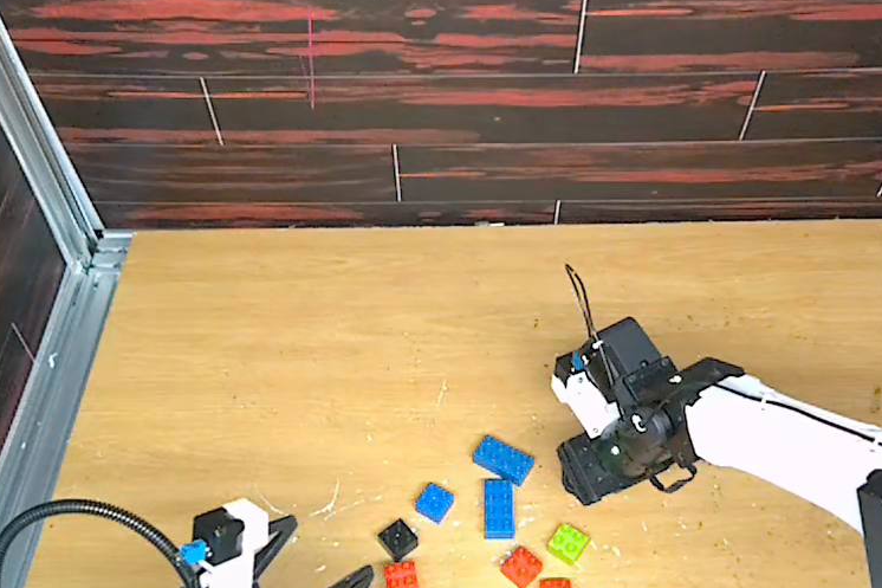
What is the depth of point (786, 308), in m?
1.147
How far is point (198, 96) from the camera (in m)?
1.066
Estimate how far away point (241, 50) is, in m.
1.011
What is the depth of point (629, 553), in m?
0.939
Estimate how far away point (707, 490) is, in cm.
98.1
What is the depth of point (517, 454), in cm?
99.0
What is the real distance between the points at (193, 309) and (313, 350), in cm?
18.6
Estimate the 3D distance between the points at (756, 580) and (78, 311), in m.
0.925
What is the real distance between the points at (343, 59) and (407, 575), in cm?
58.9
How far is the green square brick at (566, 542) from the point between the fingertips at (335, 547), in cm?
29.1
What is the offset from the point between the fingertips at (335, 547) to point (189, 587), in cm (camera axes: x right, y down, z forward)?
-9.1, 0.1, -10.9
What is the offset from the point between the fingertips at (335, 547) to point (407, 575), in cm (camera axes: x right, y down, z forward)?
5.4, 6.5, 14.3
